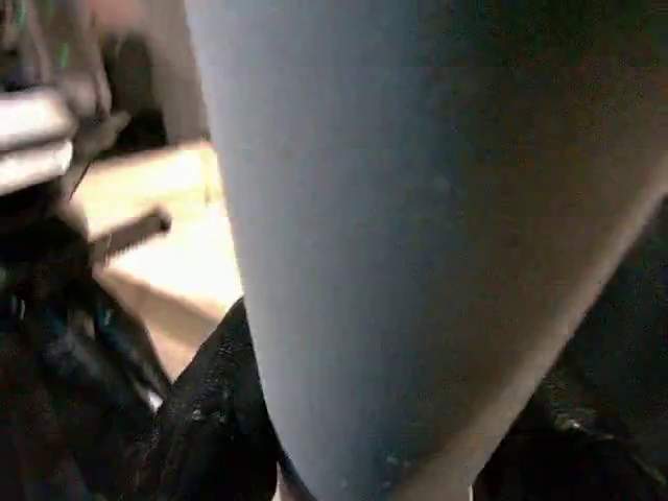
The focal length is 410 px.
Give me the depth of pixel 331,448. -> 6.5 centimetres.
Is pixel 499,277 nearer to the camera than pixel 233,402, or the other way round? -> Pixel 499,277.
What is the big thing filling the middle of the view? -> A smooth, tapered grey object
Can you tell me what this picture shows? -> A large, smooth grey tapered object fills the close foreground, with dark crinkled material around its lower end and a blurry, bright pale surface behind it on the left.
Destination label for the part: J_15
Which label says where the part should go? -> The part should go to J_15.
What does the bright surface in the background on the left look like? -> A pale, light wood-coloured surface
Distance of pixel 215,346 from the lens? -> 7.4 centimetres.
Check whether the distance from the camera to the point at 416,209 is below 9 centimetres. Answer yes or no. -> Yes.
